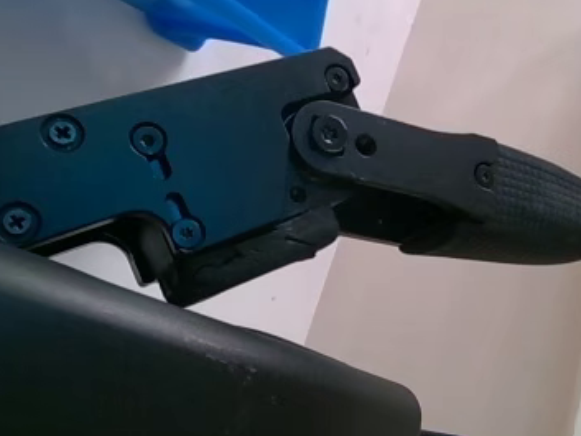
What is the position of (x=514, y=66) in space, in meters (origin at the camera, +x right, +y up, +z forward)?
(0.220, 0.149, 0.616)

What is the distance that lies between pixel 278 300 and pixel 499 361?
22.5 cm

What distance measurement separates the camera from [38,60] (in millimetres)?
260

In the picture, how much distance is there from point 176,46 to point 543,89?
40.6 cm

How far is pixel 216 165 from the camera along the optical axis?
0.085 metres

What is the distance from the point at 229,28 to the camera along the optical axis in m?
0.279

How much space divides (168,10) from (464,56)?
43.1 cm

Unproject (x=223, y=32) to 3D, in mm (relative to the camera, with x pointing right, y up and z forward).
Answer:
(-28, 80, 284)

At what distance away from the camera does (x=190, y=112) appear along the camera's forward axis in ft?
0.278

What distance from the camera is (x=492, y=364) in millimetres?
565

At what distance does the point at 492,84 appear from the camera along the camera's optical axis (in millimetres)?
620

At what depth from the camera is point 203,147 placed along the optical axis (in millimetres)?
85

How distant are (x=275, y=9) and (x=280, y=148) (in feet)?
0.777

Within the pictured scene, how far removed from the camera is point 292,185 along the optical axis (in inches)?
3.48

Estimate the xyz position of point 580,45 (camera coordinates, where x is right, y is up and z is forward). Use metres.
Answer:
(0.280, 0.168, 0.596)

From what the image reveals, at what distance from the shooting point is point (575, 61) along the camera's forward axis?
594mm
